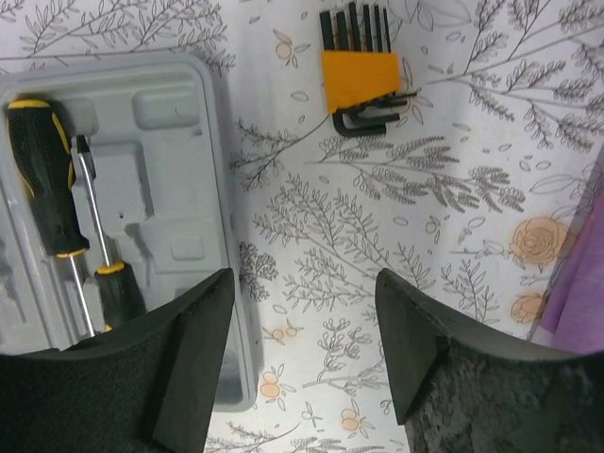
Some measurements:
**On which side of the screwdriver located at (36, 132) does the gripper appear in the picture, right or left?
Options: right | left**
right

**In the wrist camera image, does the tool case located at (143, 109) need to be moved right or left to be at the screwdriver located at (36, 132)?
Options: left | right**
left

